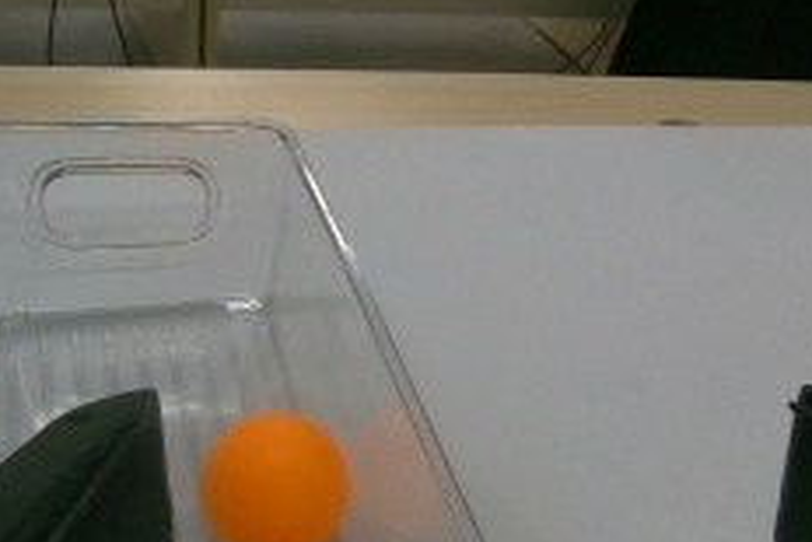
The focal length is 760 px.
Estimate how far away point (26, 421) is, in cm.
23.1
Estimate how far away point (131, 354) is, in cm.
25.6
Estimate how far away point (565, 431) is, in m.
0.277
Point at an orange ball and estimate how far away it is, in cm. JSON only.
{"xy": [271, 480], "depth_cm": 19.3}
